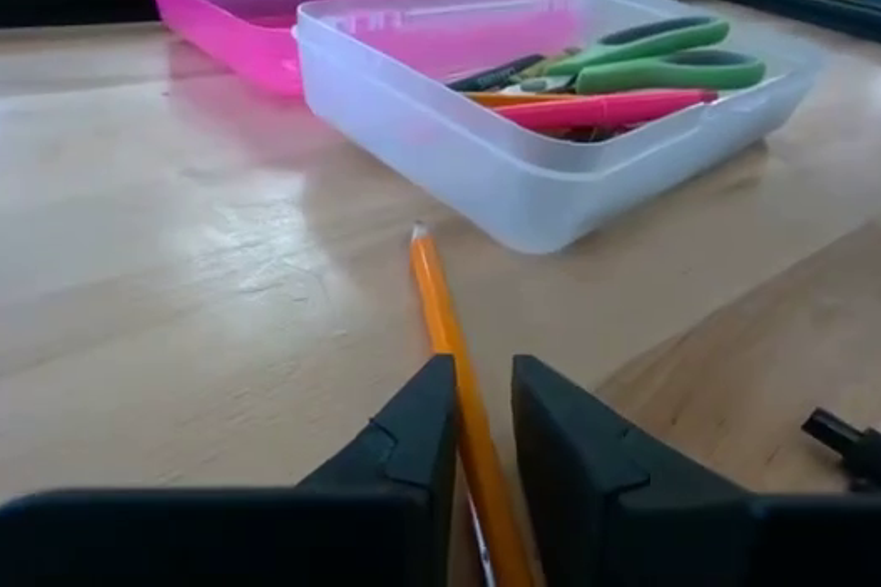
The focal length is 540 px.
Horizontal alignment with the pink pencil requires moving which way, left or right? Right.
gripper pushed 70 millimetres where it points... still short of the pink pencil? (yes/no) Yes.
